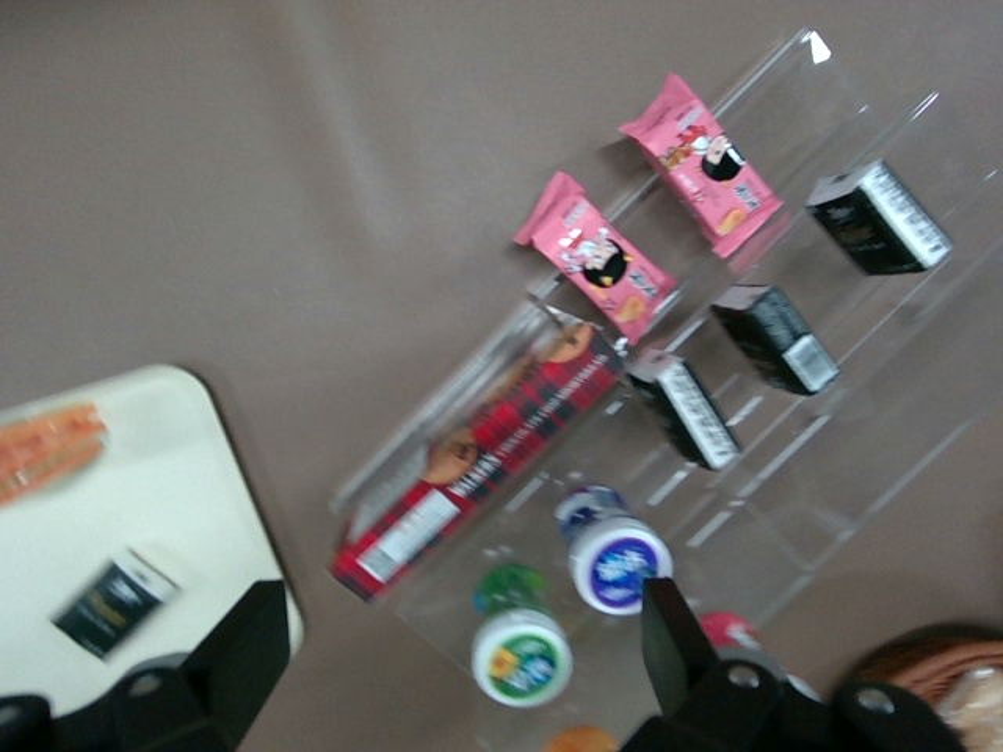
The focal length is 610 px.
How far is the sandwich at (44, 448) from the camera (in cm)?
45.5
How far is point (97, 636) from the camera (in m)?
0.470
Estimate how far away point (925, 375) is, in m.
0.532
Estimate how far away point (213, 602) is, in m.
0.505
